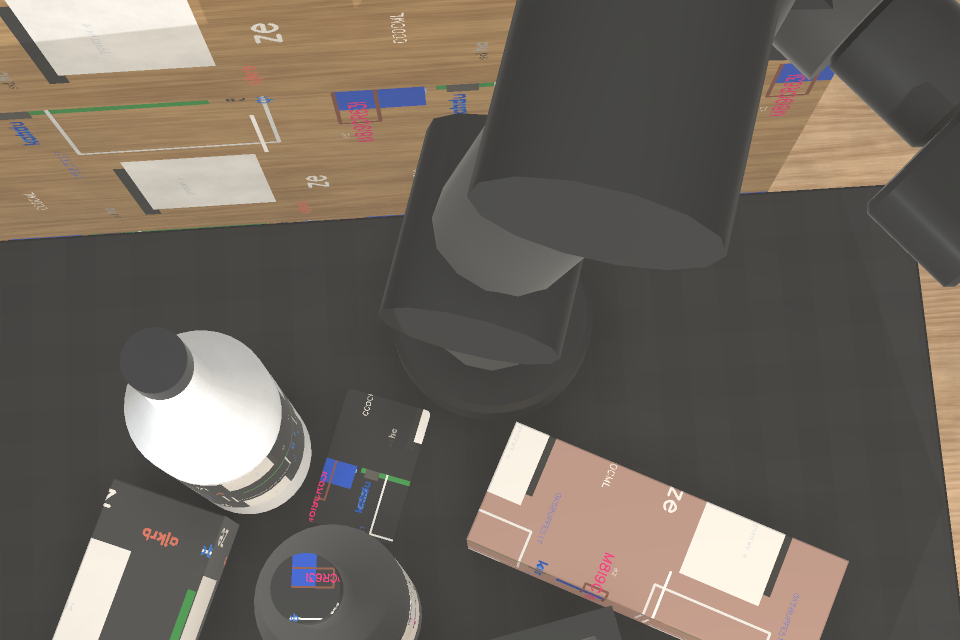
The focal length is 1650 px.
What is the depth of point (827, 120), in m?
1.83
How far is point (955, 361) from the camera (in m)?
1.77
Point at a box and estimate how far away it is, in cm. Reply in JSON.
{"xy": [649, 547], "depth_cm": 93.7}
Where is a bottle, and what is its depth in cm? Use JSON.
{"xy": [213, 418], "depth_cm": 79.7}
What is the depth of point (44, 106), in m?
1.24
